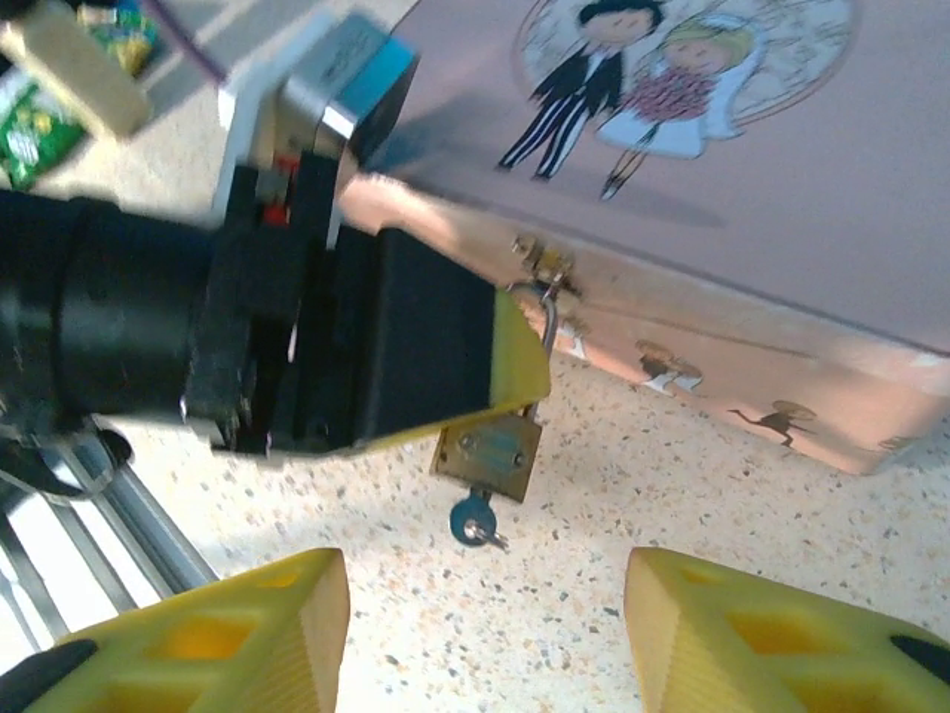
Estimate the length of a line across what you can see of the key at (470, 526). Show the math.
Real size ≈ 1.3 cm
Edge pixels: (455, 532), (495, 518)
Apparent size = sqrt((495 - 455)^2 + (532 - 518)^2) = 42 px
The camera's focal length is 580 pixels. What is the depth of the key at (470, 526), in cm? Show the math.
Depth = focal length * real size / apparent size = 580 * 1.3 / 42 = 18.0 cm
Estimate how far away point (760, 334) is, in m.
0.166
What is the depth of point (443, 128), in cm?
21.9
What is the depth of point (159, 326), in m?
0.132
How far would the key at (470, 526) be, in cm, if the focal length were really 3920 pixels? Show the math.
Depth = focal length * real size / apparent size = 3920 * 1.3 / 42 = 121.3 cm
